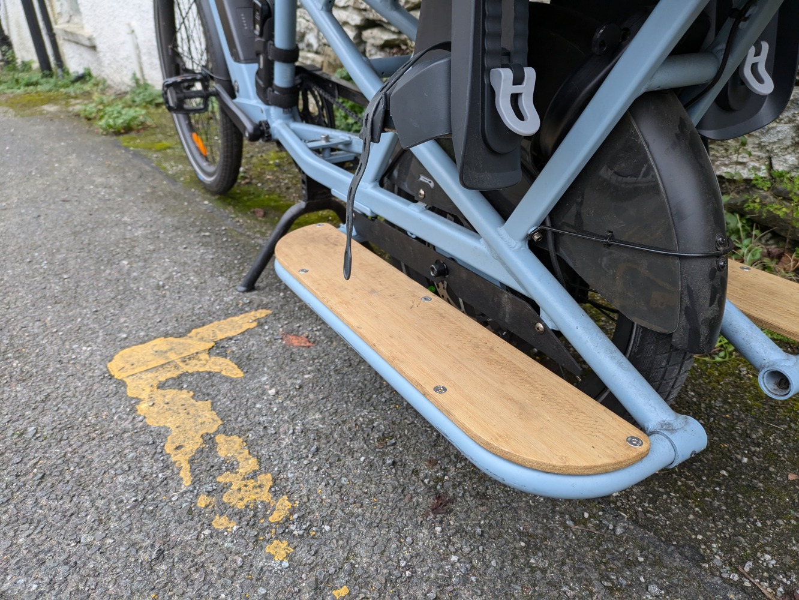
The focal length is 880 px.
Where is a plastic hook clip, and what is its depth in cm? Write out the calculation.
Position in the image: (521, 102)
Edges: (504, 67), (528, 135)
Span in the image = sqrt((528 - 504)^2 + (135 - 67)^2) = 72 px
True span ≈ 6.8 cm
Depth = focal length * true span / span in the image = 880 * 6.8 / 72 = 83.1 cm
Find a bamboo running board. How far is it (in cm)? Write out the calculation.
Position in the image: (461, 362)
Edges: (282, 240), (621, 467)
Span in the image = sqrt((621 - 282)^2 + (467 - 240)^2) = 408 px
True span ≈ 43.7 cm
Depth = focal length * true span / span in the image = 880 * 43.7 / 408 = 94.3 cm
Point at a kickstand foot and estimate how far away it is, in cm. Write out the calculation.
Position in the image: (285, 223)
Edges: (236, 288), (326, 188)
Span in the image = sqrt((326 - 236)^2 + (288 - 188)^2) = 135 px
True span ≈ 21.8 cm
Depth = focal length * true span / span in the image = 880 * 21.8 / 135 = 142.1 cm
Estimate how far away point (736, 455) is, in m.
1.100
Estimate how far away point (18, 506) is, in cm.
102.3
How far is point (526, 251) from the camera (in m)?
0.964
